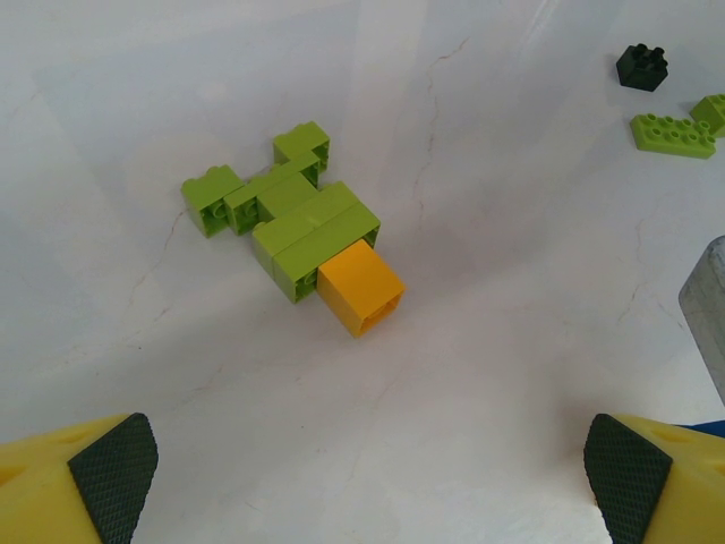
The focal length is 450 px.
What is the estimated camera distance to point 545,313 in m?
0.283

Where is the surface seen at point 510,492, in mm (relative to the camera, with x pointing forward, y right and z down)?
(232, 77, 116)

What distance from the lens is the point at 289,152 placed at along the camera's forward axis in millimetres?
276

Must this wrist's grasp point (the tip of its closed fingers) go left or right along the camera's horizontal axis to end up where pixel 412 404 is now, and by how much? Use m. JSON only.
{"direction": "right", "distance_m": 0.026}

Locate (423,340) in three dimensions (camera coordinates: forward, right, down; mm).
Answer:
(264, 35, 41)

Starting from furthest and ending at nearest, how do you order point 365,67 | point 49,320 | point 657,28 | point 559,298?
1. point 657,28
2. point 365,67
3. point 559,298
4. point 49,320

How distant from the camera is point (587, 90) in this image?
39.1cm

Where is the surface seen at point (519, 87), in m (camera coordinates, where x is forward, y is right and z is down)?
(0.379, 0.134, -0.157)

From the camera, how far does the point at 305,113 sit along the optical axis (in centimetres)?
33.2

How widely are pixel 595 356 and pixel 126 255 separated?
11.47 inches

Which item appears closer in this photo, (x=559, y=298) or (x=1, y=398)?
(x=1, y=398)

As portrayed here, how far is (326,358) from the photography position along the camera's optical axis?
251 millimetres

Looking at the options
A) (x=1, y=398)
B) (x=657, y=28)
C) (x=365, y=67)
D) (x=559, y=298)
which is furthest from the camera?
(x=657, y=28)

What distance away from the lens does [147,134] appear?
1.000ft

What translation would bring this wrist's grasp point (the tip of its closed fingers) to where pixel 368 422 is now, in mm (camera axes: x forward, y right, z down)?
(145, 1, 46)

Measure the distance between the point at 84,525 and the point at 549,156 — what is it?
0.359m

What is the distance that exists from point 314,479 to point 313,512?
15mm

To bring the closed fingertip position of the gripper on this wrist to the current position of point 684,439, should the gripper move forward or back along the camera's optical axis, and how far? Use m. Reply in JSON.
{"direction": "back", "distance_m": 0.017}

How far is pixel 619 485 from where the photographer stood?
83mm

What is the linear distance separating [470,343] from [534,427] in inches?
2.26

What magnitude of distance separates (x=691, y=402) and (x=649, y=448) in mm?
252

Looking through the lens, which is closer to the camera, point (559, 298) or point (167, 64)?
point (559, 298)

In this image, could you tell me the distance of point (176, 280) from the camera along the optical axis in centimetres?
26.0

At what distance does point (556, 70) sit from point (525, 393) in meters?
0.298

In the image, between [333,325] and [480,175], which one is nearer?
[333,325]

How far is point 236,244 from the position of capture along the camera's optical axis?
276mm

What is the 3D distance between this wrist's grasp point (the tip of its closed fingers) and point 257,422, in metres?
0.155
